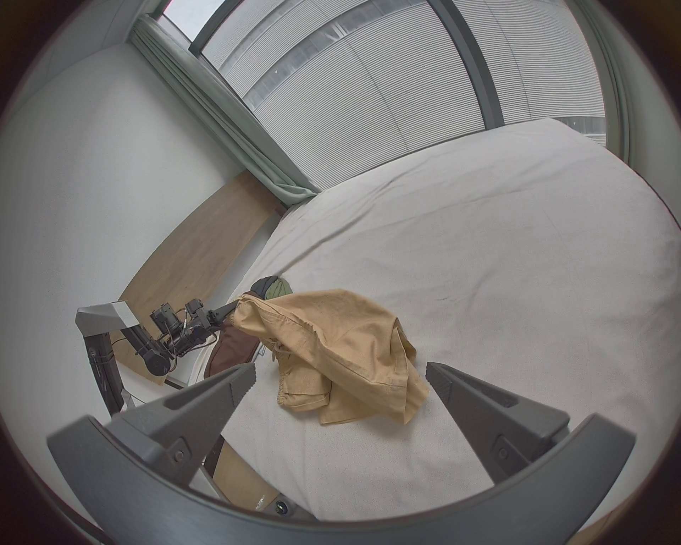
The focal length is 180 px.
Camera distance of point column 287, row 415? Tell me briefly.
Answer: The camera is 0.338 meters from point column 287, row 415.
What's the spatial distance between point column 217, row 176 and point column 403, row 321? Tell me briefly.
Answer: Approximately 1.478 meters.
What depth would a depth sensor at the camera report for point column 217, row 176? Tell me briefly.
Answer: I'd estimate 1.083 meters.
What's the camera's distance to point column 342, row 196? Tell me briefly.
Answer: Depth: 1.003 meters.
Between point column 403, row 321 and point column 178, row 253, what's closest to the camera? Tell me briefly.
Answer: Point column 403, row 321, it seems.
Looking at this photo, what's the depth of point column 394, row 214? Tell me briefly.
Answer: Looks like 0.602 meters.
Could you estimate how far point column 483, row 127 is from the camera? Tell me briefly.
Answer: It's roughly 0.736 meters from the lens.
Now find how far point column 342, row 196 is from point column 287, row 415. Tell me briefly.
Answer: 1.014 meters or so.
